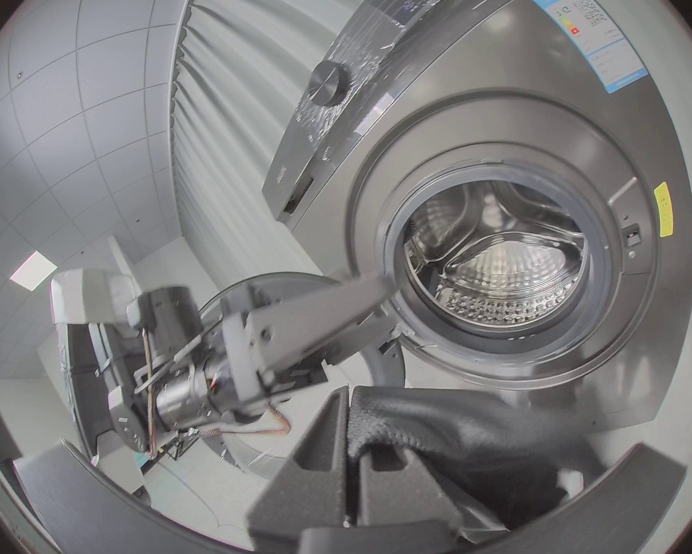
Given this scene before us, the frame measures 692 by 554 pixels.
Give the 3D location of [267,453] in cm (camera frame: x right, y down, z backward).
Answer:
(-15.8, 35.2, -32.6)

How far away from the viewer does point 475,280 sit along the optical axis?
1.740ft

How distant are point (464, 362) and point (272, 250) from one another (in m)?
1.503

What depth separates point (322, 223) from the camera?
37.3 cm

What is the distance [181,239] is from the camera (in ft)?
11.411

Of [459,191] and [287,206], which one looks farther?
[459,191]

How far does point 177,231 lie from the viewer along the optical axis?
3368 millimetres

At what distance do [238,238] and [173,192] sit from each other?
2.012m

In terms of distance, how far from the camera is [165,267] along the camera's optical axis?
126.60 inches

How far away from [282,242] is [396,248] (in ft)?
4.005

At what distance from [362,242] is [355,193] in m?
0.088

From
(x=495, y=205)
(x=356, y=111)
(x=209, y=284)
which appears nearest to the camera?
(x=356, y=111)

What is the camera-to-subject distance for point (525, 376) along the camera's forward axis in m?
0.275

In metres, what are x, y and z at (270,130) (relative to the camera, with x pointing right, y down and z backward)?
(-0.398, -0.771, -0.932)

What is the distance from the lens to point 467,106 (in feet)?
0.507

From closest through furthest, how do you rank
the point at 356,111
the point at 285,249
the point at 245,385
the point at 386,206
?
the point at 245,385 < the point at 356,111 < the point at 386,206 < the point at 285,249

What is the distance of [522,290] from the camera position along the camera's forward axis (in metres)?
0.441

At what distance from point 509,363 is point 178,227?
471.0 cm

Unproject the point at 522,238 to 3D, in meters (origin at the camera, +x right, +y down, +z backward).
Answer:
(0.429, -0.095, -0.413)

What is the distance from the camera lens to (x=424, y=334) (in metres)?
0.381

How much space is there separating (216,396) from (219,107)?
172.2cm
